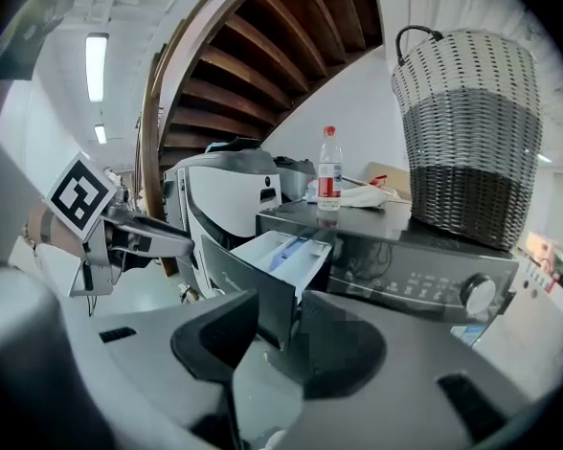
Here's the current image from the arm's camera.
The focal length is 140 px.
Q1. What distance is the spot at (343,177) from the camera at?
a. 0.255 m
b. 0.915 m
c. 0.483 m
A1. b. 0.915 m

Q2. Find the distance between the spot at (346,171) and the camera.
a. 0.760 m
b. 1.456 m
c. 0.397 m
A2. b. 1.456 m

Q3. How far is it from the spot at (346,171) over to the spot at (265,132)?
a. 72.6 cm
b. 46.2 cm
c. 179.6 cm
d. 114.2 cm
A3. d. 114.2 cm

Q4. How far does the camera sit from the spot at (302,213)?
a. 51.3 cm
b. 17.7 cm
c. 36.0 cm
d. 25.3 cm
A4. c. 36.0 cm

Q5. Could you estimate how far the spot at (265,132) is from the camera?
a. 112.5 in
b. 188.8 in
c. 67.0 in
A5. c. 67.0 in

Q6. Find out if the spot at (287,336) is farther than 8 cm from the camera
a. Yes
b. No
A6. a. Yes

